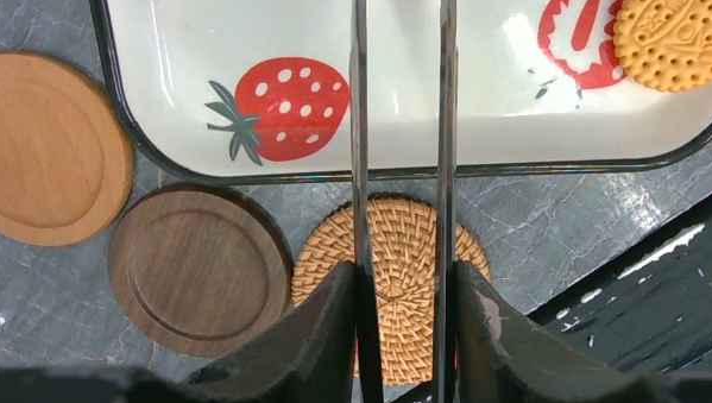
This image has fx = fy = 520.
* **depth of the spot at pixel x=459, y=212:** 238mm
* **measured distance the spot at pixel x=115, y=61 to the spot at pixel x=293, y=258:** 114mm
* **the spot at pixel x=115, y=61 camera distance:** 226mm
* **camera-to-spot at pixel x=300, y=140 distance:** 233mm
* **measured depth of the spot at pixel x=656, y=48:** 192mm
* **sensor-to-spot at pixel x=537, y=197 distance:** 232mm
